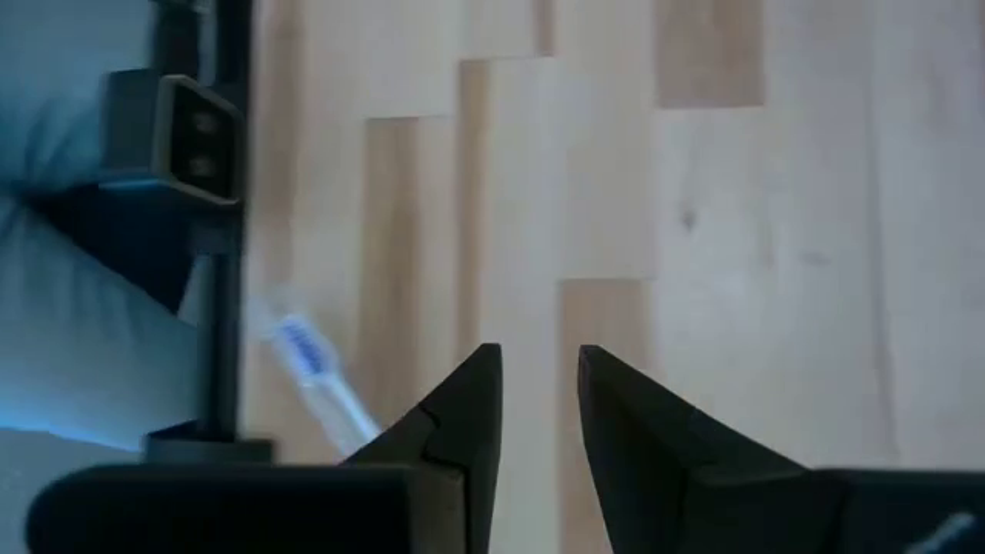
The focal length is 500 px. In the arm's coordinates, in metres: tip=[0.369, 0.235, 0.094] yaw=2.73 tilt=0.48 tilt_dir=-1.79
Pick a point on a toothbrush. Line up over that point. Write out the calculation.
Toothbrush: at (320, 374)
Where the gripper would land: (540, 348)
Gap right in the picture ≈ -0.095 m
Gap up in the picture ≈ -0.012 m
Picture right, in the arm's axes = (cos(yaw), sin(yaw)) = (cos(2.73), sin(2.73)) = (-0.916, 0.400)
Picture up, in the arm's axes = (-sin(yaw), cos(yaw)) = (-0.400, -0.916)
Move = gap right × picture right + gap up × picture up = -0.095 × (-0.916, 0.400) + (-0.012) × (-0.400, -0.916) = (0.092, -0.027) m
New position = tip + move = (0.369, 0.235) + (0.092, -0.027) = (0.461, 0.208) m
Distance to move = √(0.092² + (-0.027)²) = 0.096 m
Lined up already (within 0.02 m)? 0.096 ≥ 0.02, so no
